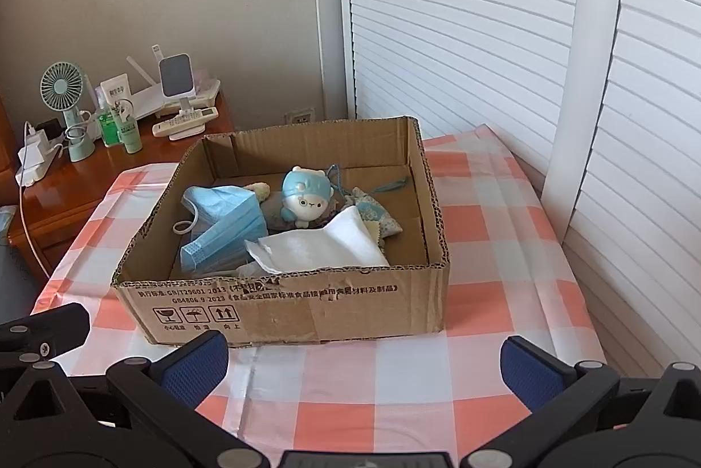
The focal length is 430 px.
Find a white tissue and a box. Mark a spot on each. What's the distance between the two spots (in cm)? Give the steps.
White tissue: at (343, 242), depth ~ 37.0 cm
Box: at (400, 299), depth ~ 29.6 cm
Gap across the image ~ 5.9 cm
Depth gap = 37.0 - 29.6 = 7.4 cm
Straight-line distance = sqrt(gap across the image**2 + depth gap**2) = sqrt(5.9**2 + 7.4**2) = 9.5 cm
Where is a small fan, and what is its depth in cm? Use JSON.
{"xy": [65, 80], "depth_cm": 65.6}
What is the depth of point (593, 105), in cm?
35.7
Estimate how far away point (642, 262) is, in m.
0.353
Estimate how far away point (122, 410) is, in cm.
7.4
